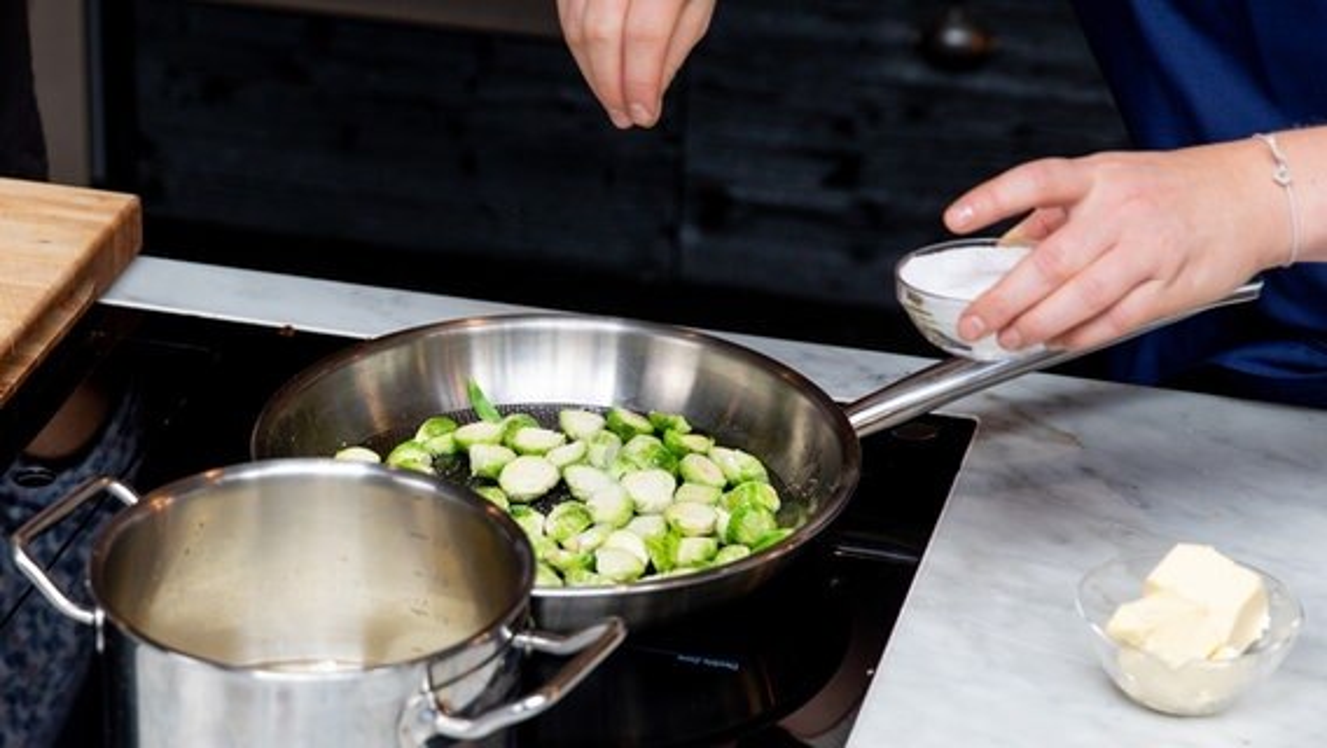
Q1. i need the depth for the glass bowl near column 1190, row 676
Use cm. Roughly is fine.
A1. It's roughly 144 centimeters from the lens.

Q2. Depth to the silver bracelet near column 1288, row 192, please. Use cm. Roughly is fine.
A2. 155 centimeters.

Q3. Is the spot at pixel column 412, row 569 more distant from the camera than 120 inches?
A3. No

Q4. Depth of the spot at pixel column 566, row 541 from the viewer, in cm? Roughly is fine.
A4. Maybe 154 centimeters.

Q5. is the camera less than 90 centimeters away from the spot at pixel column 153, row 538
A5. No

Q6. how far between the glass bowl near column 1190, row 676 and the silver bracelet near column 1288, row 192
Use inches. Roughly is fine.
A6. Best guess: 10 inches.

